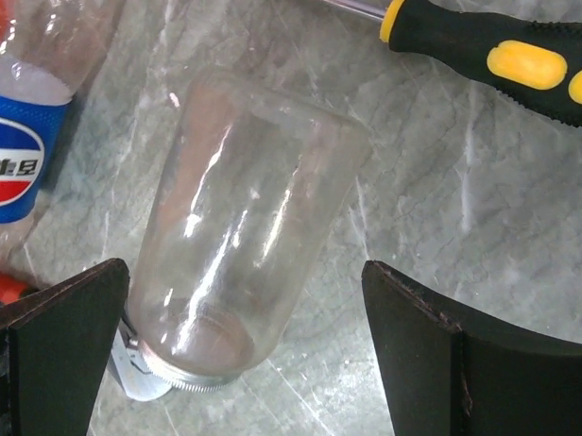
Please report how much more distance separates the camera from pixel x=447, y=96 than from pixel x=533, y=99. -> approximately 1.1 inches
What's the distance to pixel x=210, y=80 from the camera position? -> approximately 7.9 inches
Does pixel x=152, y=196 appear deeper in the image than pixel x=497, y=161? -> yes
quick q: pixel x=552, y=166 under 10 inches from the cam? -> yes
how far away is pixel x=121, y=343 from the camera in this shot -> approximately 9.4 inches
